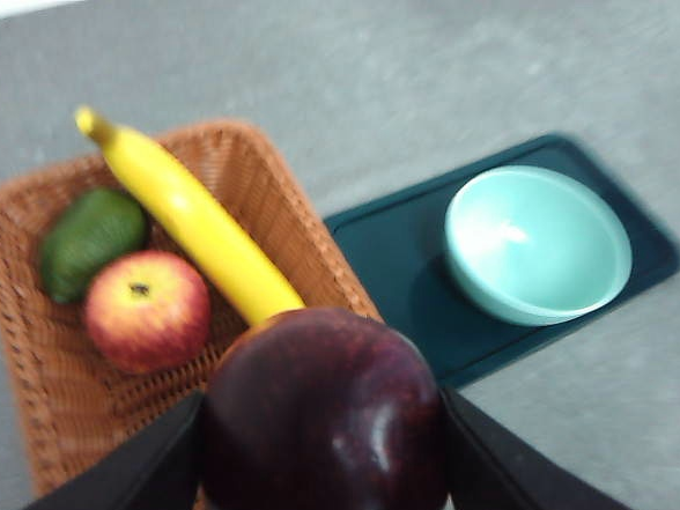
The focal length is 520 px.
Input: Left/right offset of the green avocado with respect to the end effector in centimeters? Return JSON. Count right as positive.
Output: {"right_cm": -14.5}
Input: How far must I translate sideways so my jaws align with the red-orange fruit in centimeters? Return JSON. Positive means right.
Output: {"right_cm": -9.9}
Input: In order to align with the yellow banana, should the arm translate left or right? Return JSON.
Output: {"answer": "left"}
